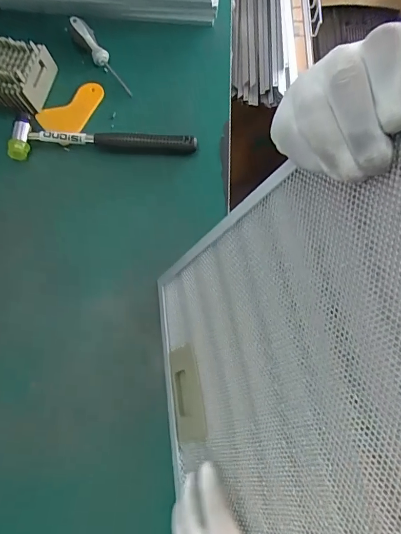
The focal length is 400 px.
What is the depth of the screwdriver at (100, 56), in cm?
58.9
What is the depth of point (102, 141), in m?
0.52
